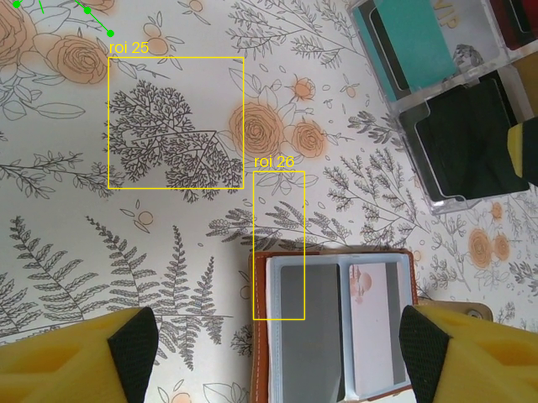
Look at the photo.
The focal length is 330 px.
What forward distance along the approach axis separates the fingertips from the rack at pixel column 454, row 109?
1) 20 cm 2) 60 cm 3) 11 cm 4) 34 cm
1
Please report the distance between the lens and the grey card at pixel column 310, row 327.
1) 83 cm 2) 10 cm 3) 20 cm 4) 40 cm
3
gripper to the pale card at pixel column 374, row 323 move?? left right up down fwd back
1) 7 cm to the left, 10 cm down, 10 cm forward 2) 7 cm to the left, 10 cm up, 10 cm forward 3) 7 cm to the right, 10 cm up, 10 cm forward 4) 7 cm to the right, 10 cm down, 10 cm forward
4
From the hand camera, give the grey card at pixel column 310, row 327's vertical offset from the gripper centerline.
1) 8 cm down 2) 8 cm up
1
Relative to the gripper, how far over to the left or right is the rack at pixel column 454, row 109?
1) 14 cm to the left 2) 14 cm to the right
2
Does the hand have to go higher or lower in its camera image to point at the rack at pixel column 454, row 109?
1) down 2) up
2
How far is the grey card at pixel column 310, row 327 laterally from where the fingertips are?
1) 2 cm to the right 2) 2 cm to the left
1
